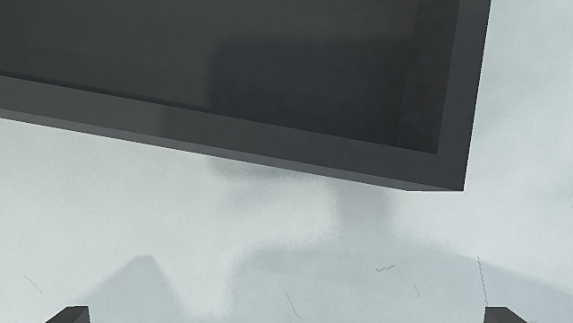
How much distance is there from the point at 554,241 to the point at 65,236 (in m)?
0.135

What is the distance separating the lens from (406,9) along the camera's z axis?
0.118 metres

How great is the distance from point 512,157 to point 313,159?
0.226 ft

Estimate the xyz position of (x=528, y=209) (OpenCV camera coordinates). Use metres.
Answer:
(0.068, 0.013, 0.118)

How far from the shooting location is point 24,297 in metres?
0.112

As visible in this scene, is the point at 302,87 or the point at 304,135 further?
the point at 302,87

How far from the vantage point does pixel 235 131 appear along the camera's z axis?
0.083 meters

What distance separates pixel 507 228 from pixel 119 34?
120 mm

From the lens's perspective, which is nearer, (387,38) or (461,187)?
(461,187)

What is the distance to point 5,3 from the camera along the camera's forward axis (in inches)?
4.51

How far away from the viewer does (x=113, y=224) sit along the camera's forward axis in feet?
0.375

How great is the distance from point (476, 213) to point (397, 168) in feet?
0.158

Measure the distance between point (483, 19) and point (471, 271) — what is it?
2.67 inches

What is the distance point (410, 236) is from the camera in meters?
0.116

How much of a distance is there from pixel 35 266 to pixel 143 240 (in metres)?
0.030

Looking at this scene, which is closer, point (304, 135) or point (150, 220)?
point (304, 135)

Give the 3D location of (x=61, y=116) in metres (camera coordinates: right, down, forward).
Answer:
(-0.044, -0.009, 0.082)

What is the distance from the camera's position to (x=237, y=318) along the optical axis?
11.4 centimetres

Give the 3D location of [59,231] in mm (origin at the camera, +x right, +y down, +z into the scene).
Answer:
(-62, 19, 114)

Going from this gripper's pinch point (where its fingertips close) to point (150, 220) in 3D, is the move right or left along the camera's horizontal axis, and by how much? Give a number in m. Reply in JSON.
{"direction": "left", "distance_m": 0.037}

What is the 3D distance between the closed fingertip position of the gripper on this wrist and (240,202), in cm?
4.0

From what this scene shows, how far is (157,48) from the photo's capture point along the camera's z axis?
0.377ft

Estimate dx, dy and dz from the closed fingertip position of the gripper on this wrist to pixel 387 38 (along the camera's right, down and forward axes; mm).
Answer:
(28, -65, 34)

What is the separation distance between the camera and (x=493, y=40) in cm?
12.1
